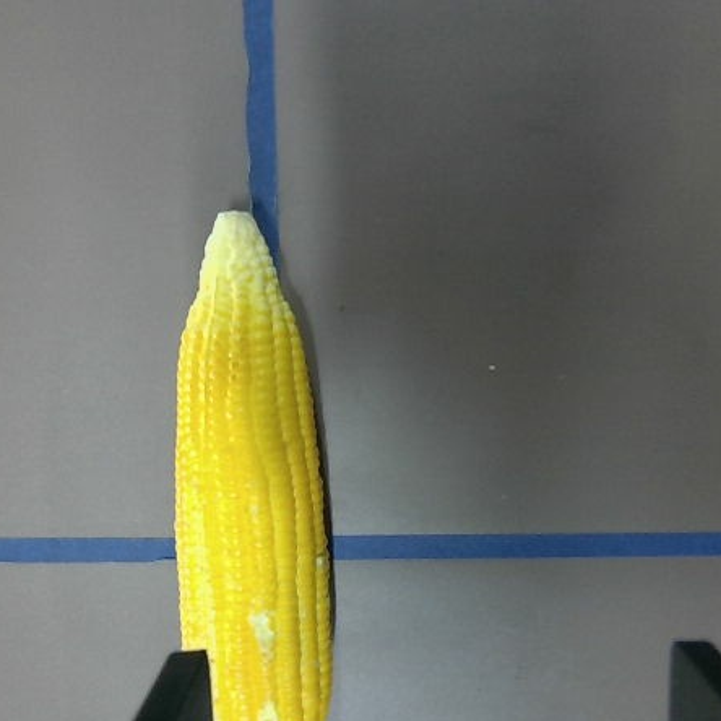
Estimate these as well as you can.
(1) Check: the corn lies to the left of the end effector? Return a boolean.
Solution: True
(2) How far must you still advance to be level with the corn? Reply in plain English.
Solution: 7.7 cm from the fingertips.
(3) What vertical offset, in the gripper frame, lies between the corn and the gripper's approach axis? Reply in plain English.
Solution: Around 1.4 cm up, I think.
